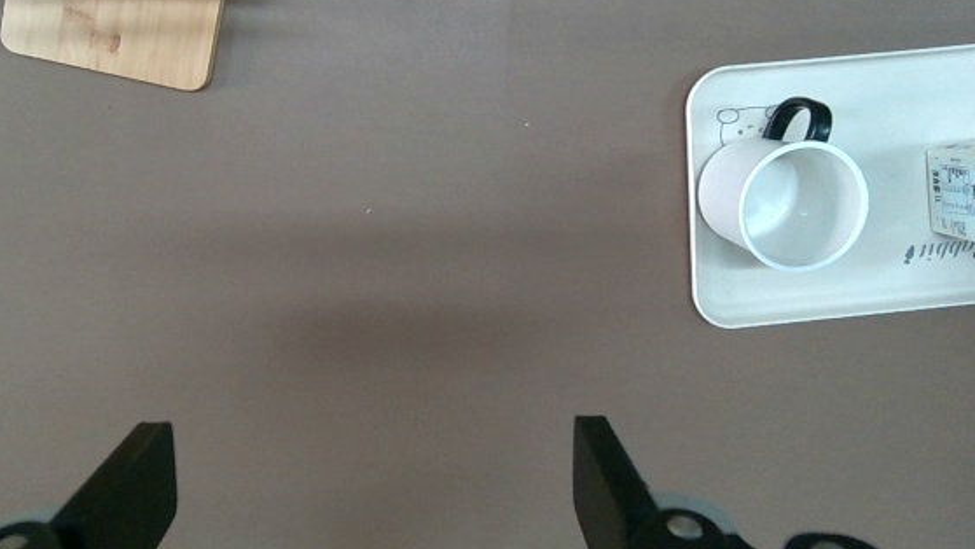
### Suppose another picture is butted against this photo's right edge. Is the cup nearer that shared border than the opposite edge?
yes

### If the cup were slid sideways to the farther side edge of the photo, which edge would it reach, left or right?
left

